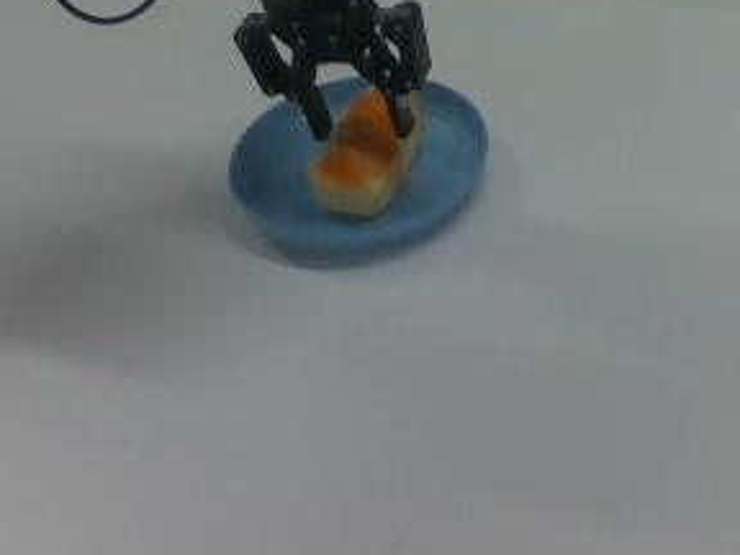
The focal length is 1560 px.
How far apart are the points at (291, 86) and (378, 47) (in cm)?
7.2
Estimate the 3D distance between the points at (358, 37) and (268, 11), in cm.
6.5
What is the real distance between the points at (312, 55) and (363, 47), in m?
0.041
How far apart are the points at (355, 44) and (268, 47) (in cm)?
7.4
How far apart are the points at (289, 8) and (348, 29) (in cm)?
5.0
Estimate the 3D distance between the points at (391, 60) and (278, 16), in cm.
9.5
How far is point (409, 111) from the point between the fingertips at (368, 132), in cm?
4.9
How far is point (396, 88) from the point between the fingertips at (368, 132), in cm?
6.4
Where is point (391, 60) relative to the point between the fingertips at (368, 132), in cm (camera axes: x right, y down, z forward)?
1.8, -5.3, -3.8
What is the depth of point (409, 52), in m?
1.077
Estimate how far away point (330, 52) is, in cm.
110.2
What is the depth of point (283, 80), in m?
1.143
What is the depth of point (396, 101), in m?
1.113
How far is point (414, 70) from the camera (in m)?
1.085
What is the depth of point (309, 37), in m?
1.095
